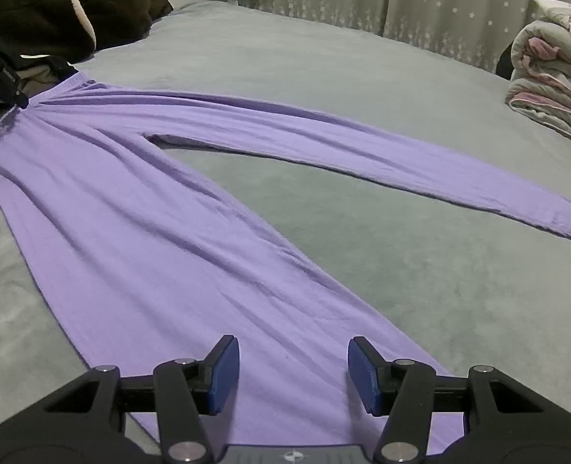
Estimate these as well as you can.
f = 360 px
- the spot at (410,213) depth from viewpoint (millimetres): 295
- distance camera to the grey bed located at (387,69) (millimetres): 768
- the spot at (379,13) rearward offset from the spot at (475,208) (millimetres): 1754
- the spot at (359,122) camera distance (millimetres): 428
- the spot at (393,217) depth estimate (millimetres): 286
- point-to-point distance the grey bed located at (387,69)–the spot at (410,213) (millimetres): 614
